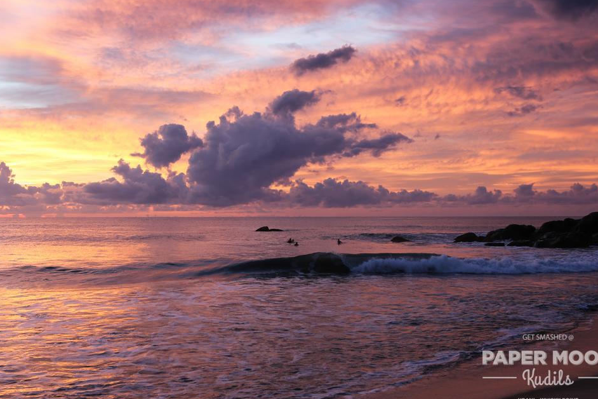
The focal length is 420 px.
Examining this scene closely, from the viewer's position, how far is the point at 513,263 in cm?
2679

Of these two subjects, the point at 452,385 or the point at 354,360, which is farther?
the point at 354,360

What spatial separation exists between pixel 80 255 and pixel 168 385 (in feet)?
113

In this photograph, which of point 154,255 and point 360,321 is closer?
point 360,321

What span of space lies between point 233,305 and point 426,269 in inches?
592

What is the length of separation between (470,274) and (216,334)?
18.6 m

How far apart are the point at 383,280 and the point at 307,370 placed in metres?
14.2

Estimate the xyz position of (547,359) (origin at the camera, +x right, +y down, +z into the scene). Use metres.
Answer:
(5.21, 3.35, 8.77)

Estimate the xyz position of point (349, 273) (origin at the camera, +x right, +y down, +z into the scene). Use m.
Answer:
(3.00, 4.40, 24.81)

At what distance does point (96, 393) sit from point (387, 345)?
6.08 metres

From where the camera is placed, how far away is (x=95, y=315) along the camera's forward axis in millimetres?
13364

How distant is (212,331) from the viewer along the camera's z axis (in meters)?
11.2

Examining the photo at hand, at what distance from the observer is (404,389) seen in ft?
23.6

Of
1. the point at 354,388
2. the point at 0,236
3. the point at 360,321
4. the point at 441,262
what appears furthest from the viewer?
the point at 0,236

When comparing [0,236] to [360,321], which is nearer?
[360,321]

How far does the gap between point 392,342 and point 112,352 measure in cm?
648

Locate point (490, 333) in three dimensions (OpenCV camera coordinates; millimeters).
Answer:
(4976, 3479, 10873)

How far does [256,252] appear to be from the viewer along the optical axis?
41.1 m

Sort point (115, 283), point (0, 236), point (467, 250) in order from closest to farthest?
1. point (115, 283)
2. point (467, 250)
3. point (0, 236)

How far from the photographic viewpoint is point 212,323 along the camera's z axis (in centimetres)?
1212

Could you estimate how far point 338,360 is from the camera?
8.76 metres

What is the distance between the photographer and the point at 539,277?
22703mm

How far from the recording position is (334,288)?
1909 centimetres
